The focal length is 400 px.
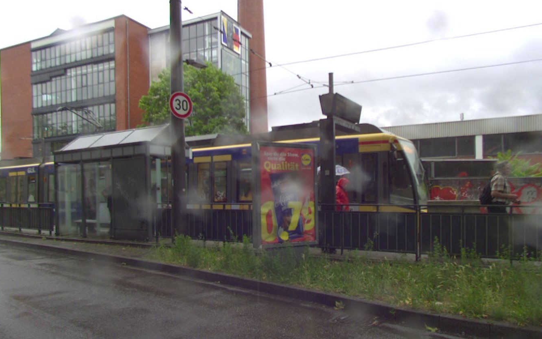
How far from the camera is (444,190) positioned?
53.1 ft

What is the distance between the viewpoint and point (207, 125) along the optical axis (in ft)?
121

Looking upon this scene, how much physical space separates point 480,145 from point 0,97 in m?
49.2

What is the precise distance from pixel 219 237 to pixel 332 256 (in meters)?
3.10

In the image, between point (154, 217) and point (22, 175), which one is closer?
point (154, 217)

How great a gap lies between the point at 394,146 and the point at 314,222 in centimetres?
376

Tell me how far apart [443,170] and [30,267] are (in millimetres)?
19922

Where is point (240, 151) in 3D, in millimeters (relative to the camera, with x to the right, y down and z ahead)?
(-922, -519, 12221)

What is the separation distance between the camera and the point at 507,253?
6462 millimetres

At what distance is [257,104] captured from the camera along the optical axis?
7.20 metres

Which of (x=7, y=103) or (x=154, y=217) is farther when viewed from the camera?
(x=7, y=103)

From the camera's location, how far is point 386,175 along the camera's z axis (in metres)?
10.1

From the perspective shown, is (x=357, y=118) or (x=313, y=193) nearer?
(x=313, y=193)

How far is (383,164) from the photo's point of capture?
10.0 metres

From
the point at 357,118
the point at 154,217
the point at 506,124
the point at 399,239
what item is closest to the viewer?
the point at 399,239

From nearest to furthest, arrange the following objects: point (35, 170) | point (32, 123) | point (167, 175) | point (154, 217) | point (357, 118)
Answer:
point (357, 118) < point (154, 217) < point (167, 175) < point (35, 170) < point (32, 123)

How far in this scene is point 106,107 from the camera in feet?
136

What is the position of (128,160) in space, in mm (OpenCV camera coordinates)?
(-3801, -217, 10803)

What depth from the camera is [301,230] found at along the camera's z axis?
7.45m

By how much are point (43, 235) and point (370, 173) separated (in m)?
10.6

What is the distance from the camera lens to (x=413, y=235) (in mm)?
7165

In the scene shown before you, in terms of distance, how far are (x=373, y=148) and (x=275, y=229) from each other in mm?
4256

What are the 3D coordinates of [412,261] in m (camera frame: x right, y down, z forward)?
(2.50, 1.58, 7.06)
